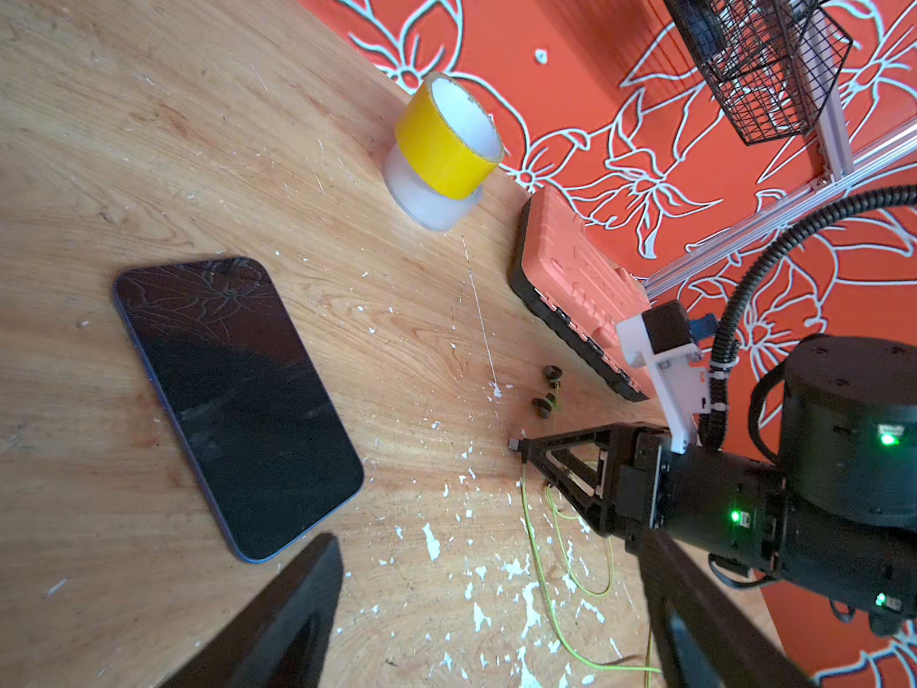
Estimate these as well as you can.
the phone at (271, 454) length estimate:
14.8 centimeters
